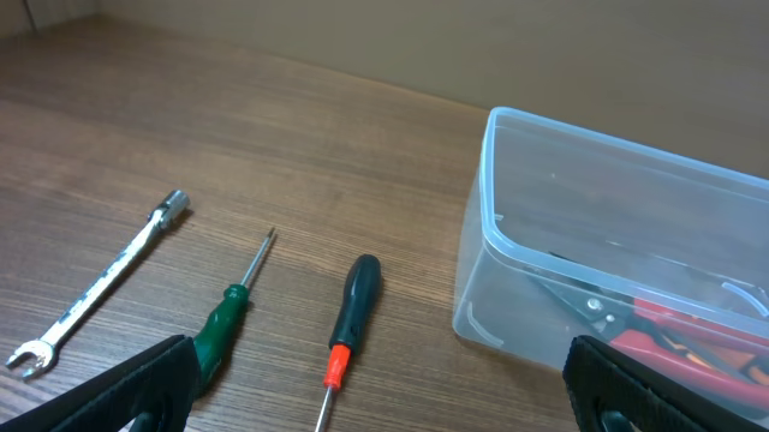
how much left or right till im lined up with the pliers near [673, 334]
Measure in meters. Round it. Right 0.15m
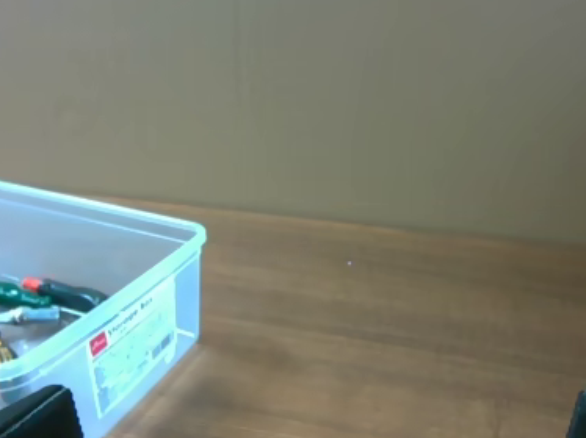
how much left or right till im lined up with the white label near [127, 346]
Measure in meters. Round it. Left 0.12m
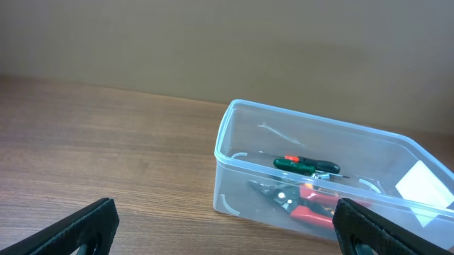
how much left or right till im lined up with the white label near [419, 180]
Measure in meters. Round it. Right 0.30m
